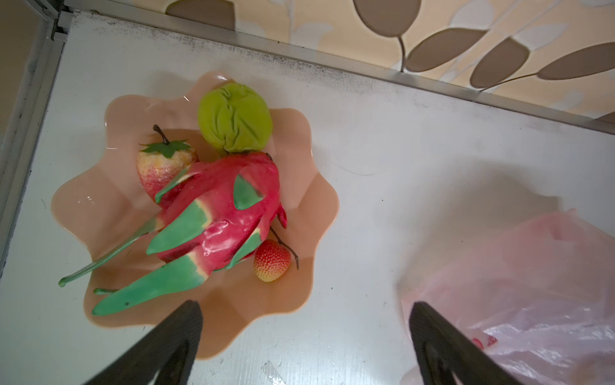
In order to align with the pale strawberry-like fruit at [163, 170], should the arm translate left or right?
a. right
b. left
b
distance left right from fingers to the lumpy green fruit at [234, 116]?
a. left 6 cm
b. right 6 cm
a
Sideways adjustment for the peach-pink petal-edged plastic dish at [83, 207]?
a. left 20 cm
b. right 20 cm
a
Please estimate how far the peach-pink petal-edged plastic dish lies ahead of the gripper tips along its pointing axis.
a. 7 cm
b. 5 cm
c. 16 cm
d. 11 cm
d
Q: Based on the wrist camera image, which vertical direction must the end effector shift to point directly at the pale strawberry-like fruit at [163, 170]?
a. down
b. up
b
